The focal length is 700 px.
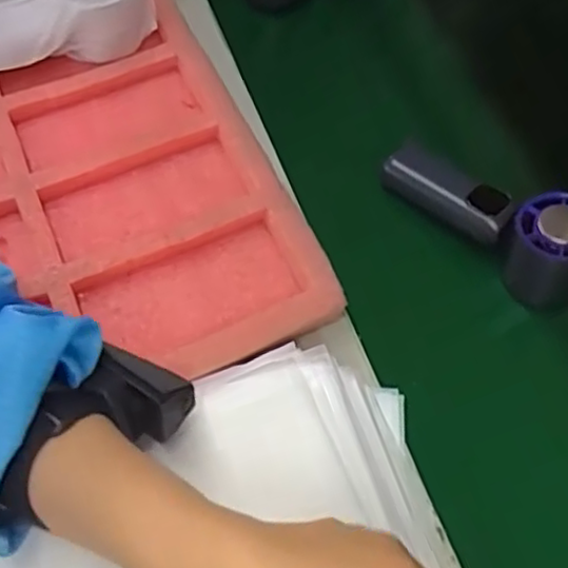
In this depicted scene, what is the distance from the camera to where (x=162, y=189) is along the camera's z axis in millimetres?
505

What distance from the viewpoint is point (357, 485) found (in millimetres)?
401

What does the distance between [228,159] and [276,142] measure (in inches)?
13.08

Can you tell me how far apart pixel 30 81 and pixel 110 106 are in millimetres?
63

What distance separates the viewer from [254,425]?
394mm

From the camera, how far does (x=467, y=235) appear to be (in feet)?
1.658

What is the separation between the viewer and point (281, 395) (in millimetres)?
396

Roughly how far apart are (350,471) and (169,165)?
255 mm

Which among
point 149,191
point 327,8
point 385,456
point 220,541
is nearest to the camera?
point 220,541

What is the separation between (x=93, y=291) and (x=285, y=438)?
0.521 ft

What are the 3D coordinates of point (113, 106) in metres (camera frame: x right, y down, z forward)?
(-0.136, -0.140, 0.541)

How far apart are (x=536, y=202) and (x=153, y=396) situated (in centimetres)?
27.7

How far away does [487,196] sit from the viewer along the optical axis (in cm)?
48.3

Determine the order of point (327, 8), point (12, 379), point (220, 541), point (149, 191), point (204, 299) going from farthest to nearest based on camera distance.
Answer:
1. point (327, 8)
2. point (149, 191)
3. point (204, 299)
4. point (12, 379)
5. point (220, 541)

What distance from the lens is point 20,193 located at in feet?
1.566

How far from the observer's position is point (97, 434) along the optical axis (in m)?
0.321

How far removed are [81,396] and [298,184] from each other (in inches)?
22.80

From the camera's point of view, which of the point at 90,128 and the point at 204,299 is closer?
the point at 204,299

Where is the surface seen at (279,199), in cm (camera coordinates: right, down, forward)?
(-0.4, -5.7, 47.5)

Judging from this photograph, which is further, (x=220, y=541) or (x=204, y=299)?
(x=204, y=299)

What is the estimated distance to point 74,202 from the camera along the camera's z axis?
1.626 ft

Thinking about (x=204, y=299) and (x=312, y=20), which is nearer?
(x=204, y=299)

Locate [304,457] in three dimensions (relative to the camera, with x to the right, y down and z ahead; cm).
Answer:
(1.0, 9.9, 39.8)
